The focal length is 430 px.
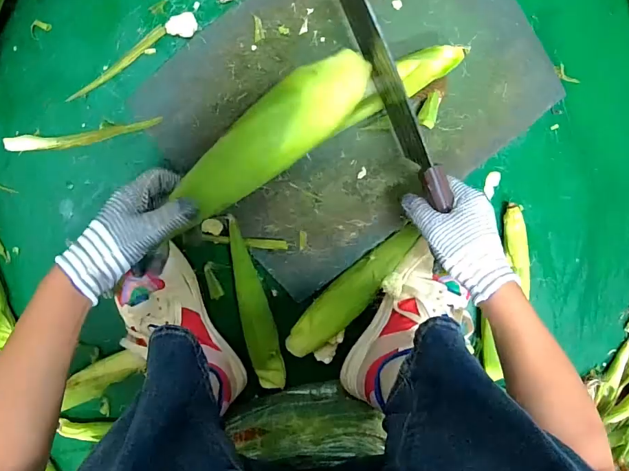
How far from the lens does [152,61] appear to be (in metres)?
0.404

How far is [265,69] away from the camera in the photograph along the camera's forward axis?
1.348 ft

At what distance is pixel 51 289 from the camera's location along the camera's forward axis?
0.284m

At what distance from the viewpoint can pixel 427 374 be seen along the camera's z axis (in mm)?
327

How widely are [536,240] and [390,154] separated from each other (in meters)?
0.262

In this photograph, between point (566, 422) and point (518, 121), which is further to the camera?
point (518, 121)

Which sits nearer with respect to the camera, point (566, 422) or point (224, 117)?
point (566, 422)

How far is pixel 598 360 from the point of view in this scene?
2.107 feet

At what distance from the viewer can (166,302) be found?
1.434ft

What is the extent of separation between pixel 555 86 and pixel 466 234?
0.275 metres

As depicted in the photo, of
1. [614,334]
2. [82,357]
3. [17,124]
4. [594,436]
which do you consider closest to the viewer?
[594,436]

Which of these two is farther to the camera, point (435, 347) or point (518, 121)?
point (518, 121)

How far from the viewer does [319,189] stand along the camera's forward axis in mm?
465

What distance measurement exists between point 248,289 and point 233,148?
180 mm

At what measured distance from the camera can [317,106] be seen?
0.367m

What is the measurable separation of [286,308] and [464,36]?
384mm

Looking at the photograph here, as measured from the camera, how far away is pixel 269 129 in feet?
1.194

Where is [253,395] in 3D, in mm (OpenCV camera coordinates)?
(-87, 222, 557)

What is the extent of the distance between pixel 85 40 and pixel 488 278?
0.491m

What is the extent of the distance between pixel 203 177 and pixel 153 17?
0.200 meters

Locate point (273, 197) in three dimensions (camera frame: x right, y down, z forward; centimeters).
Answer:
(-4.5, -4.1, 46.0)

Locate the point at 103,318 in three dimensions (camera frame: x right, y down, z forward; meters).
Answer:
(-0.274, 0.106, 0.494)

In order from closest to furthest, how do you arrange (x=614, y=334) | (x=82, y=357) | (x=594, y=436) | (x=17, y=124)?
(x=594, y=436) < (x=17, y=124) < (x=82, y=357) < (x=614, y=334)
